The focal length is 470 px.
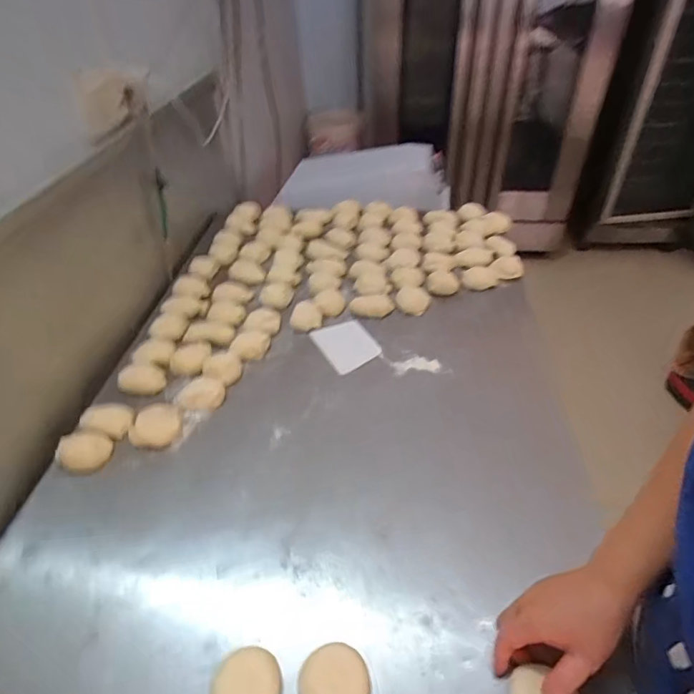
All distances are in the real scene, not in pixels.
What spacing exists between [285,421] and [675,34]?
2.229 meters

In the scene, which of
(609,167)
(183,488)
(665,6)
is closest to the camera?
(183,488)

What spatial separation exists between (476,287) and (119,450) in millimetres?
747

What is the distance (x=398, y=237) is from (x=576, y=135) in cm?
147.3

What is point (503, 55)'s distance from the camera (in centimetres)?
201.5

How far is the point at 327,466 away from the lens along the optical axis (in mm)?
704

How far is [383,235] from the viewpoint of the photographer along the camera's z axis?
1160 mm

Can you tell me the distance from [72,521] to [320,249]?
73.2 centimetres

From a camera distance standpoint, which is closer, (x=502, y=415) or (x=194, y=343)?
(x=502, y=415)

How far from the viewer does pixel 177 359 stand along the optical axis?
2.732 feet

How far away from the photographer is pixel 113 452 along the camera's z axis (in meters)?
0.697

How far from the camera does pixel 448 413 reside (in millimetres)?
766

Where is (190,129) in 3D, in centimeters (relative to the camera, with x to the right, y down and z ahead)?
(-35.3, -49.2, 105.1)

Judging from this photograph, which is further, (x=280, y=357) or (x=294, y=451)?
(x=280, y=357)

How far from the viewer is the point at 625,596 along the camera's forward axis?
430mm

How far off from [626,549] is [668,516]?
1.93 inches

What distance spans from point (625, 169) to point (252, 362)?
7.492 ft

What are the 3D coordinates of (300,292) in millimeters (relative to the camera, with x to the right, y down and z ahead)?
(-102, -119, 1030)

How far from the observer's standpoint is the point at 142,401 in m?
0.782

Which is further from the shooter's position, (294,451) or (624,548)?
(294,451)

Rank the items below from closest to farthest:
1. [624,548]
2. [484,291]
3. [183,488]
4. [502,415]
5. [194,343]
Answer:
[624,548], [183,488], [502,415], [194,343], [484,291]

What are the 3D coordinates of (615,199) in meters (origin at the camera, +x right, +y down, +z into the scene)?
(1.372, -0.751, 2.379)

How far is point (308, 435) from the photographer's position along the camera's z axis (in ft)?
2.410
